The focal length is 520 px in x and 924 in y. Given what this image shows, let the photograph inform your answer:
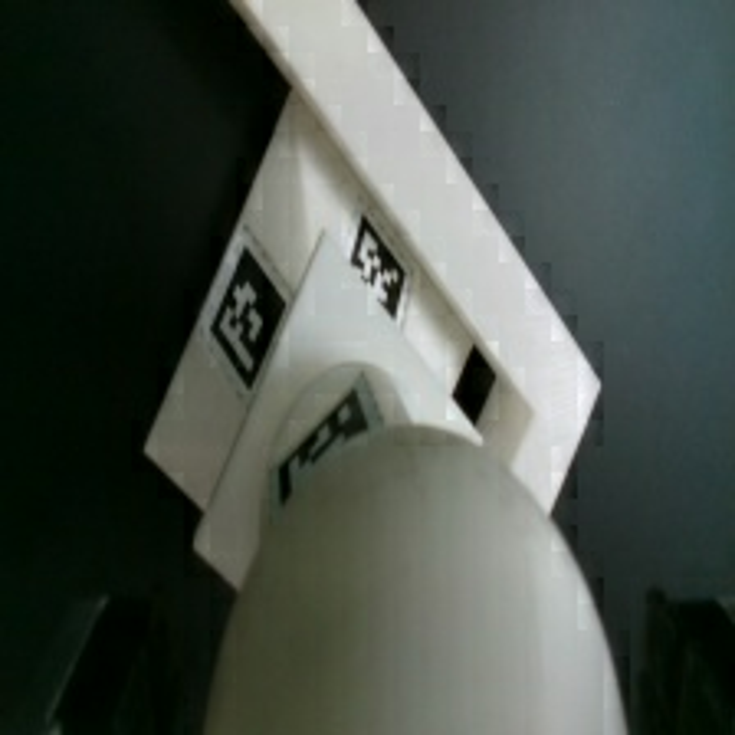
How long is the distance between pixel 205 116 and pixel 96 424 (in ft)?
0.229

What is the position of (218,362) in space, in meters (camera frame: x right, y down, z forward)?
(-0.051, 0.000, 0.169)

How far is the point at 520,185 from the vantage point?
0.671ft

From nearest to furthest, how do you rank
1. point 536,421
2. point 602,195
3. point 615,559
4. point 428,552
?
1. point 428,552
2. point 536,421
3. point 602,195
4. point 615,559

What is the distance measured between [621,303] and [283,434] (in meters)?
0.165

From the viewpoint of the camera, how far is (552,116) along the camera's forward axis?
204mm

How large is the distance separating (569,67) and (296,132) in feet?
0.359

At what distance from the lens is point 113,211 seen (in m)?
0.171

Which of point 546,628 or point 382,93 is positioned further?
point 382,93

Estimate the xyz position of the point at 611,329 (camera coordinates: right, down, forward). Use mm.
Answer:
(102, -8, 223)

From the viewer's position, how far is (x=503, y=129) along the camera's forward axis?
7.87 inches

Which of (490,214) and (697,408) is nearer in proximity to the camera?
(490,214)

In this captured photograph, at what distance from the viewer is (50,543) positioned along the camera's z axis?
0.179 m

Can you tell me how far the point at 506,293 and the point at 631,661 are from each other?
0.143 m

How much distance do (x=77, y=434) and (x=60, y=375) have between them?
12mm

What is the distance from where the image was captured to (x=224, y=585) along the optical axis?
0.643 ft

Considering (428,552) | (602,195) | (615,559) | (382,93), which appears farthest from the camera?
(615,559)

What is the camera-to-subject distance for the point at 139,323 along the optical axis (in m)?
0.177

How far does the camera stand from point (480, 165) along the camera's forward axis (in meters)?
0.199

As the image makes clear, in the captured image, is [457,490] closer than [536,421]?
Yes

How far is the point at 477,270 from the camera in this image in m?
0.171

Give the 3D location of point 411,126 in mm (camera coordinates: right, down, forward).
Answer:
(12, -41, 160)

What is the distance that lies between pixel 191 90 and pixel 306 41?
0.154ft
